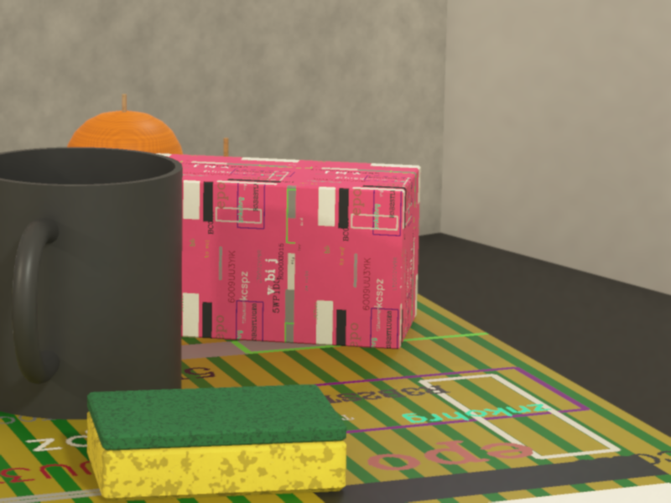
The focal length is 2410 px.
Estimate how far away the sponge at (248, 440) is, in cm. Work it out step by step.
Physical span ≈ 10.0 cm
Edge pixels: (87, 447), (345, 437)
Span in the image = √((345 − 87)² + (447 − 437)²) = 258 px
Depth = focal length × physical span / span in the image = 2410 × 10.0 / 258 = 93.4 cm
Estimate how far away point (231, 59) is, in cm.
482.6
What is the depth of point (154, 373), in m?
0.993
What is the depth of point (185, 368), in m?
1.059
